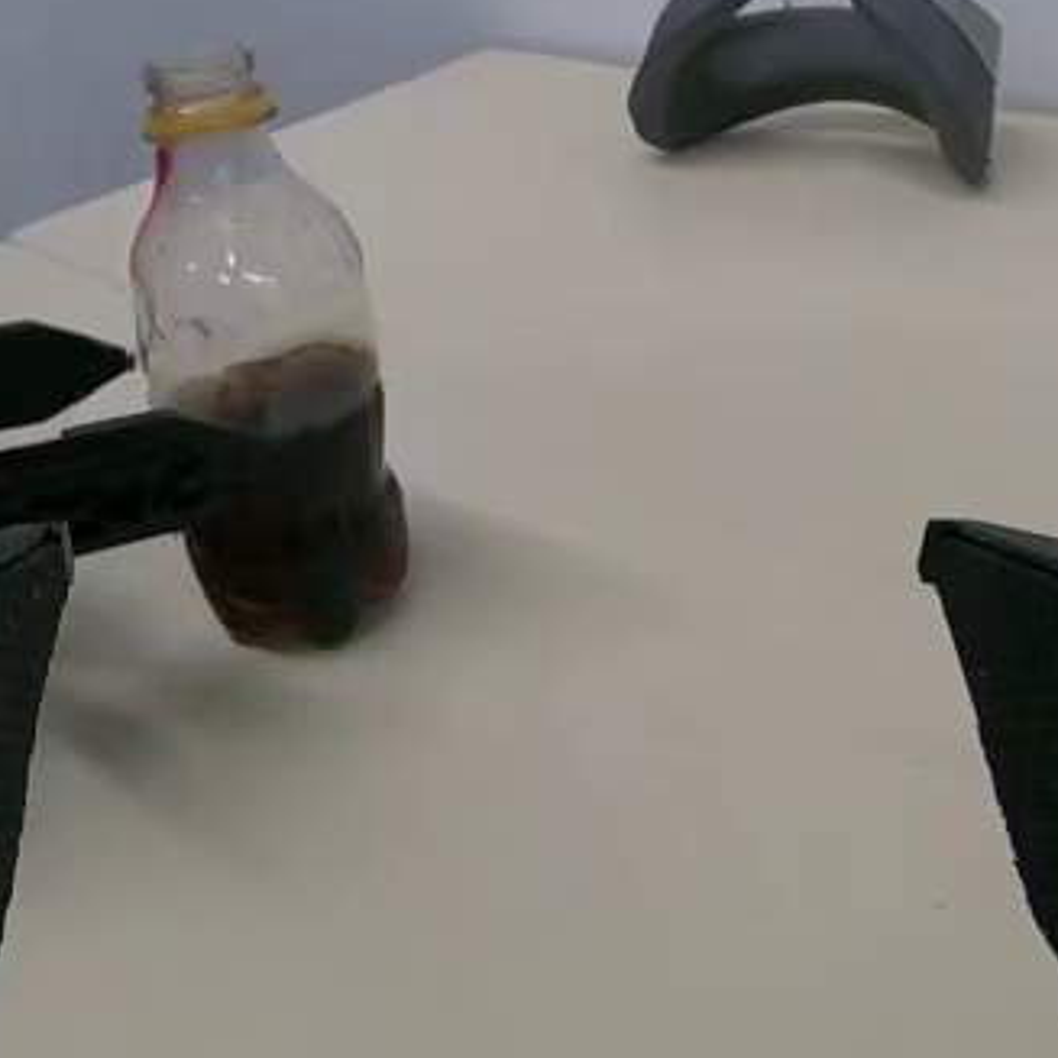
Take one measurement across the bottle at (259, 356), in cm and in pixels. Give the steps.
Real size ~ 14.7 cm
Endpoints: (207, 54), (309, 644)
Size in pixels = sqrt((309 - 207)**2 + (644 - 54)**2) = 599 px
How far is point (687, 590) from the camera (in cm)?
33.8
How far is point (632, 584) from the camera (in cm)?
34.3
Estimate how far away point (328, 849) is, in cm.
28.1
